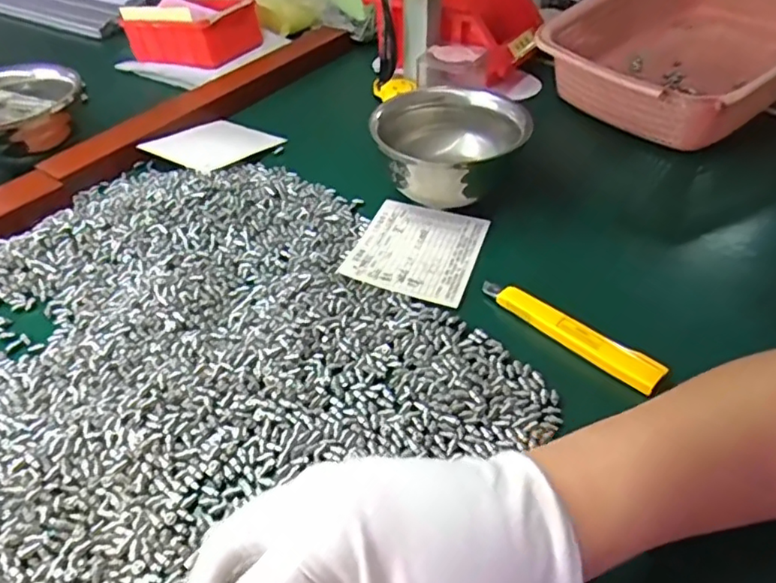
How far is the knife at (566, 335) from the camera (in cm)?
38.2
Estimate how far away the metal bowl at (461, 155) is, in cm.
49.1
